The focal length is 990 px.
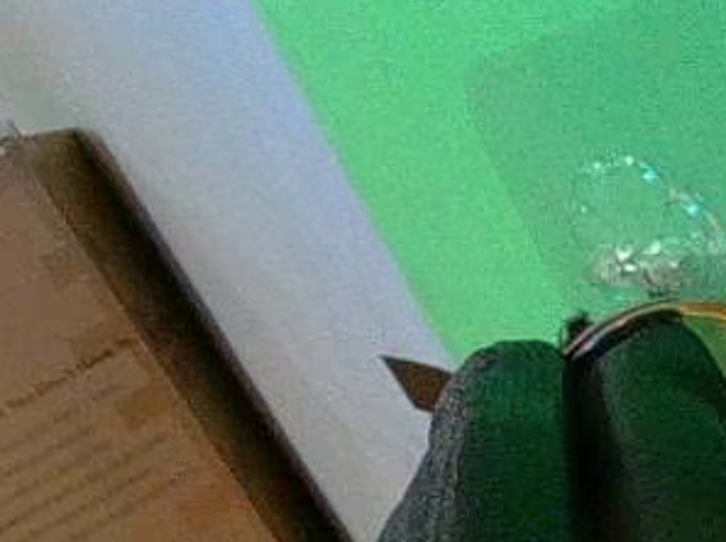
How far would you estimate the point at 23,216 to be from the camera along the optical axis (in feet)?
2.03

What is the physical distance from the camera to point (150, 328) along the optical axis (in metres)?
0.65

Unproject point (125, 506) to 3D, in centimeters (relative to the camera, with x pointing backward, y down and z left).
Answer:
(-64.8, 14.9, 14.8)

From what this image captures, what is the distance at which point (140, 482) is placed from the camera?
0.64m

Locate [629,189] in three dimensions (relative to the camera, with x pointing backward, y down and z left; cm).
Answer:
(-10.4, -0.9, -2.9)

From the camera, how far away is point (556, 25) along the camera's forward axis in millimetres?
100

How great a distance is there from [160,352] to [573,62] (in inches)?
22.19

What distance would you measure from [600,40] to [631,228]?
2.3 centimetres

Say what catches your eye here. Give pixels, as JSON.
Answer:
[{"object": "clear stick-on hook", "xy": [653, 228]}]

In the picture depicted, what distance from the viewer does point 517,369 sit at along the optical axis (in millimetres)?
85

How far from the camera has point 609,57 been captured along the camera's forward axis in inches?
3.73

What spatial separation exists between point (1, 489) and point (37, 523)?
3.1cm

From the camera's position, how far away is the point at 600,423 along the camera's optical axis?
0.08m

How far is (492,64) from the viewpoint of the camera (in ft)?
0.37

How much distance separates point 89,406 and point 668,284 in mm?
573
